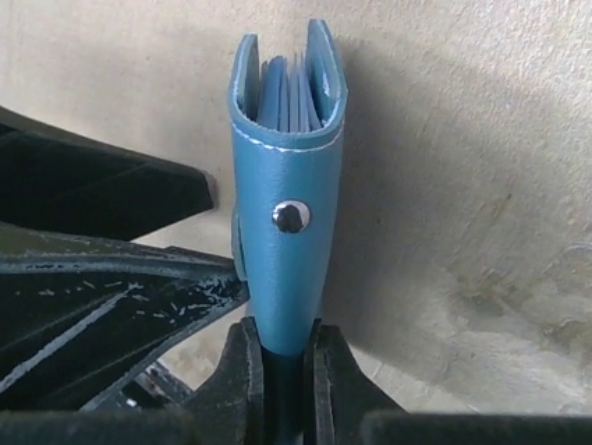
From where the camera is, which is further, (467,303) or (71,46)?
(71,46)

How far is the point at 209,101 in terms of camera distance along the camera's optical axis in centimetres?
21.6

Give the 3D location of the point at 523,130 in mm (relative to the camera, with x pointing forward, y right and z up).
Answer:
(142, 54, 22)

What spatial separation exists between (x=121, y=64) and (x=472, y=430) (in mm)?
243

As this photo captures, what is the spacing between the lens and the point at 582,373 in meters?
0.147

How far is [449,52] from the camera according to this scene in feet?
0.491

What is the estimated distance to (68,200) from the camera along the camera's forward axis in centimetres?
20.3

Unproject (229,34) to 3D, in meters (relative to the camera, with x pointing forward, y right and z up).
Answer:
(0.201, -0.022, 0.063)

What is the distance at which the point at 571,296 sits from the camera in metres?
0.144

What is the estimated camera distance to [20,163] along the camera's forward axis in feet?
0.630

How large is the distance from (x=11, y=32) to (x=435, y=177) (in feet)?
0.831

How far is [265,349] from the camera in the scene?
0.124 meters

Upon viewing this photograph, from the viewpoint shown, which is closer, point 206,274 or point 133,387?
point 206,274

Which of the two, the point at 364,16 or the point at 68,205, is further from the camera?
the point at 68,205

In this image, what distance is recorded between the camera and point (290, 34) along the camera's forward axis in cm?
18.3

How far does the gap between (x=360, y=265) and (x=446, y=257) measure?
0.101 ft

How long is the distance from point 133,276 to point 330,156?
0.071m

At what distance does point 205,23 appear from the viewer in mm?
208

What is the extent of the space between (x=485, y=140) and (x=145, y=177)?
0.376ft

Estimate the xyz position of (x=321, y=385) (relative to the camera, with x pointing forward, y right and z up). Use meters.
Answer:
(0.098, 0.004, -0.026)

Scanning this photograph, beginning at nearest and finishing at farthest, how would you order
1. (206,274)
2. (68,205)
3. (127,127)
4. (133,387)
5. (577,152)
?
1. (577,152)
2. (206,274)
3. (68,205)
4. (127,127)
5. (133,387)

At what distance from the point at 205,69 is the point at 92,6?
0.253ft

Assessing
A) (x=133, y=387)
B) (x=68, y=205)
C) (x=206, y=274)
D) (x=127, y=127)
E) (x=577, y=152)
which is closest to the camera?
(x=577, y=152)
